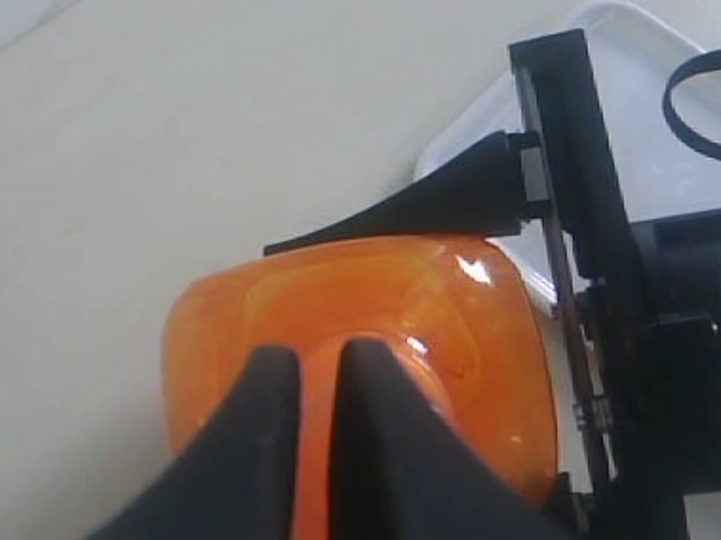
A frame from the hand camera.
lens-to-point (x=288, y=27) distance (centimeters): 53.0
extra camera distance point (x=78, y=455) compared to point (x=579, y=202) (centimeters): 19.3
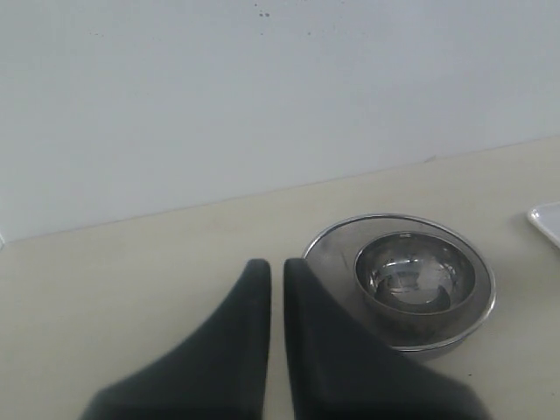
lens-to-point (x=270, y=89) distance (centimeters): 71.7
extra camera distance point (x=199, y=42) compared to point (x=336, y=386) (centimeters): 60.5
